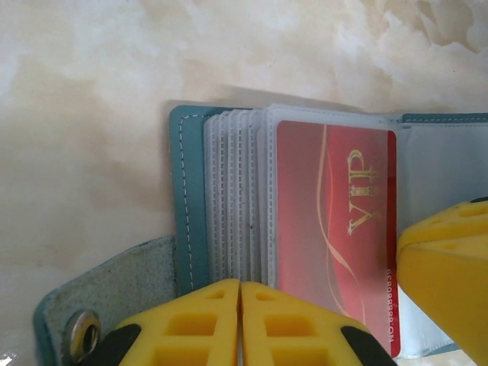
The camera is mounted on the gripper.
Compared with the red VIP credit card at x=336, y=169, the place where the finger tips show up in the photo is lower.
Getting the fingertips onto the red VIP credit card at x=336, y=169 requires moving 0.032 metres right, 0.032 metres up and 0.024 metres forward.
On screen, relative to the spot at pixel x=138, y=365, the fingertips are higher.
